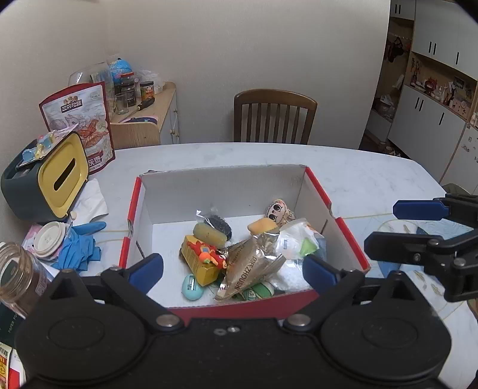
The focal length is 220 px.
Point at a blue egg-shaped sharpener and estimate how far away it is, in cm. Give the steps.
Position in the image: (192, 287)
Edge pixels: (183, 279), (199, 299)
Apparent size = √((199 − 183)² + (299 − 279)²) = 26 px
Physical size ≈ 3.4 cm
Distance = focal length × physical size / apparent size = 220 × 3.4 / 26 = 28.8 cm
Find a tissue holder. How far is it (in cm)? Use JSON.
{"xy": [44, 179], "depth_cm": 29.6}
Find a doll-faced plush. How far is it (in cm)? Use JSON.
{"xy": [279, 211], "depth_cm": 38.2}
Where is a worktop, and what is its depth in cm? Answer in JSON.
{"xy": [373, 179], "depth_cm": 55.9}
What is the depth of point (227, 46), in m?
0.939
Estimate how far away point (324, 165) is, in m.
0.578
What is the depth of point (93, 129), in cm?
43.8
